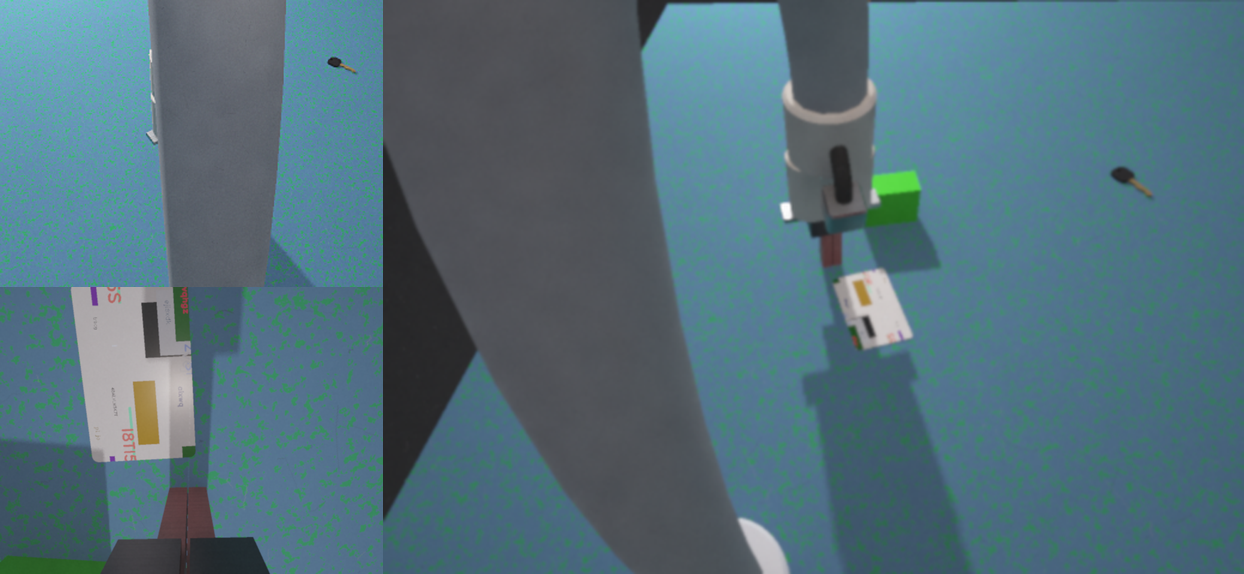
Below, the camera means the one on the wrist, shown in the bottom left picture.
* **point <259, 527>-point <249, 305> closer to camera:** Point <249, 305>
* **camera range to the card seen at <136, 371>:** 11 cm
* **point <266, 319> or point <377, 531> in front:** Point <266, 319>
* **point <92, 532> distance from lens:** 13 cm
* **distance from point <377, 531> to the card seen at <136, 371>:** 16 cm
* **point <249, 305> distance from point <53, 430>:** 12 cm
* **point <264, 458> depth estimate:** 12 cm
